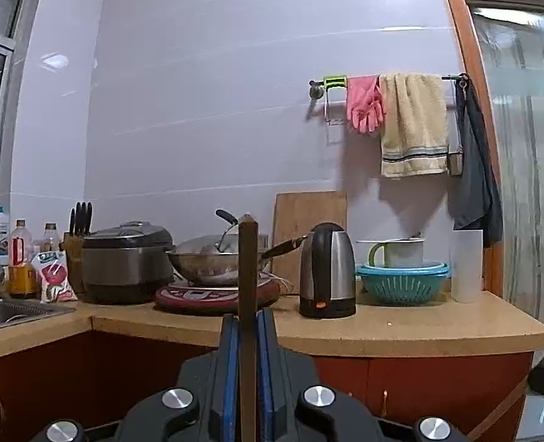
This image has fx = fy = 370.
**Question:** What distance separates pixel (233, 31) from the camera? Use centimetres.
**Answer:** 144.7

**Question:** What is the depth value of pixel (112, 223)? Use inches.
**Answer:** 61.7

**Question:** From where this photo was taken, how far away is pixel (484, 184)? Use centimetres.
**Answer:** 106.0

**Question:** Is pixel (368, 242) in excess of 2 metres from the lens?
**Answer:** No.

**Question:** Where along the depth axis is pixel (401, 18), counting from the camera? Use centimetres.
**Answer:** 125.1

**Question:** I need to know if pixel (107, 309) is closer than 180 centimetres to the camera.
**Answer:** Yes.

